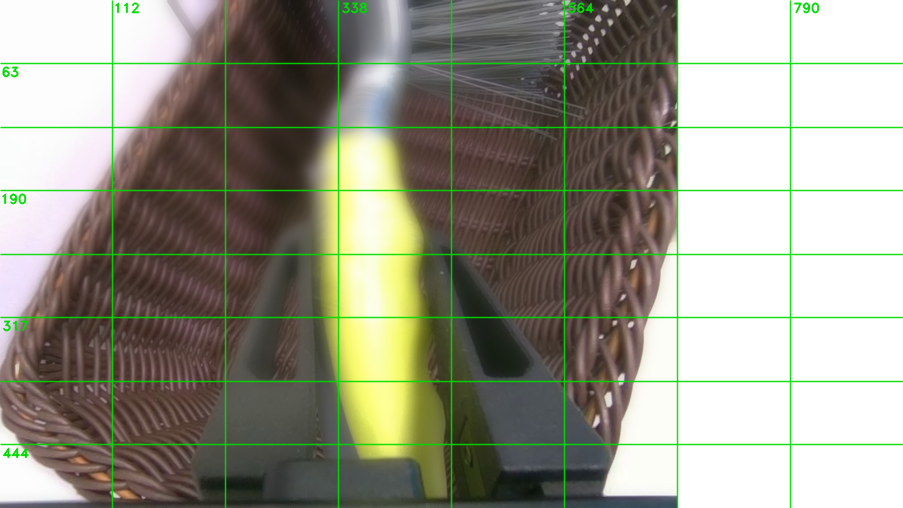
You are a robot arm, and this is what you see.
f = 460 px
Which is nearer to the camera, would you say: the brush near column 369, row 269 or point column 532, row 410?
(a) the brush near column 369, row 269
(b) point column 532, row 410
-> b
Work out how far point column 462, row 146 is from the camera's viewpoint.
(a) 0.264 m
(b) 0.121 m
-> a
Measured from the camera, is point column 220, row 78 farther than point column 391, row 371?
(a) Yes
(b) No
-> a
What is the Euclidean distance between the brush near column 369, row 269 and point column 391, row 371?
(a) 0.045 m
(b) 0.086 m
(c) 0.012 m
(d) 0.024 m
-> d
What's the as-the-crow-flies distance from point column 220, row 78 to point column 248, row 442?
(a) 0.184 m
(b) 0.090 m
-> a
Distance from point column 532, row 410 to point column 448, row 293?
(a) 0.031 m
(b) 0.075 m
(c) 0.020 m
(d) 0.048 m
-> a
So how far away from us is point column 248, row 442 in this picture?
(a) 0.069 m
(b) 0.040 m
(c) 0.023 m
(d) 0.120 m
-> a
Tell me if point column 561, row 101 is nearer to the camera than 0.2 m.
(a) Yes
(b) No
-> b
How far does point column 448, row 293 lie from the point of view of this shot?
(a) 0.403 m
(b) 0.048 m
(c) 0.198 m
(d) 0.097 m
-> d
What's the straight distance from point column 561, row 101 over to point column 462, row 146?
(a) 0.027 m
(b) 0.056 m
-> b
